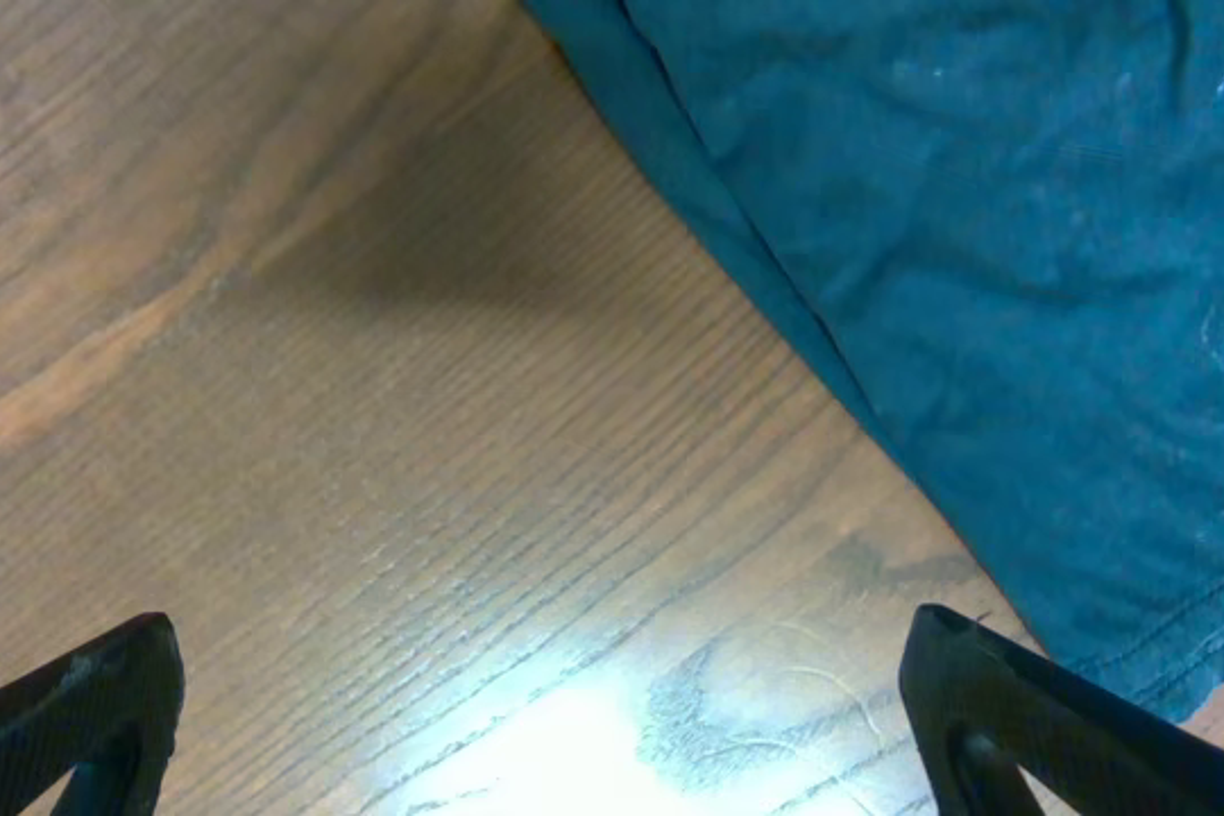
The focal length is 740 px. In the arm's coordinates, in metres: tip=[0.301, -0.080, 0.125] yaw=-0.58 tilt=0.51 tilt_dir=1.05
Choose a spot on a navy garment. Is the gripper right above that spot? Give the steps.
Navy garment: pixel (962, 171)
Where the gripper would land: (549, 550)
Offset right in the picture ≈ 0.129 m
Offset up in the picture ≈ 0.119 m
Picture right, in the arm's axes = (cos(yaw), sin(yaw)) = (cos(-0.58), sin(-0.58)) = (0.836, -0.548)
Picture up, in the arm's axes = (-sin(yaw), cos(yaw)) = (0.548, 0.836)
Move = offset right · picture right + offset up · picture up = 0.129 · (0.836, -0.548) + 0.119 · (0.548, 0.836) = (0.173, 0.029) m
Target = tip + move = (0.301, -0.080) + (0.173, 0.029) = (0.474, -0.051) m
Distance to move = √(0.173² + 0.029²) = 0.175 m
Lined up (within 0.02 m)? 0.175 ≥ 0.02, so no
